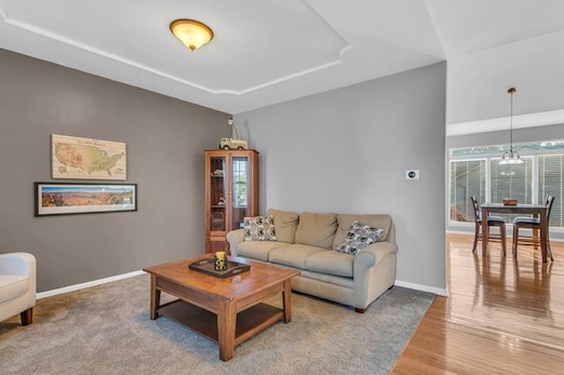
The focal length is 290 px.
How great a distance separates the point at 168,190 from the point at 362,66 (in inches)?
123

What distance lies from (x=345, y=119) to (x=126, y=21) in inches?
103

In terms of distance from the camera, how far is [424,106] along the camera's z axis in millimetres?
3231

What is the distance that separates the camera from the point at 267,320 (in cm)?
237

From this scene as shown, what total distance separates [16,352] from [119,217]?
72.7 inches

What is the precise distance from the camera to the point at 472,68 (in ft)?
12.3

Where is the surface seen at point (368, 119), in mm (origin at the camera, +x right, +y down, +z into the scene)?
(1119, -872, 3646)

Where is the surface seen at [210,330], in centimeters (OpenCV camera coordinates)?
(-55, 110, 223)

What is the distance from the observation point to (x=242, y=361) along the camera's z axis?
77.1 inches

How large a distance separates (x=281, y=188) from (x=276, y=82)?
160cm

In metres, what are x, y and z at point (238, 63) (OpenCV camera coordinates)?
(-0.50, -1.44, 3.35)

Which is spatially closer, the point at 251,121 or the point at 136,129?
the point at 136,129

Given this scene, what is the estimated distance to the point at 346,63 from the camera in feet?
10.4

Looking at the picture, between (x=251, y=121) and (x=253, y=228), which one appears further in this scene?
(x=251, y=121)

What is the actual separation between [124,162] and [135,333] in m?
2.23

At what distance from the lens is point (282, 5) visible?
7.49 feet

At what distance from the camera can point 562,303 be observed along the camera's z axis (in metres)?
2.81

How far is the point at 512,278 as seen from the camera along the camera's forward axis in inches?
143

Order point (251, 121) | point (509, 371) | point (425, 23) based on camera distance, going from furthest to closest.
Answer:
point (251, 121) → point (425, 23) → point (509, 371)

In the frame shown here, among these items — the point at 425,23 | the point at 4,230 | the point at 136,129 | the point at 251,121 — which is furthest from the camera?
the point at 251,121

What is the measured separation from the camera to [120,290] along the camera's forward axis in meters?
3.34

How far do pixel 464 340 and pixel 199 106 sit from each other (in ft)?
14.7
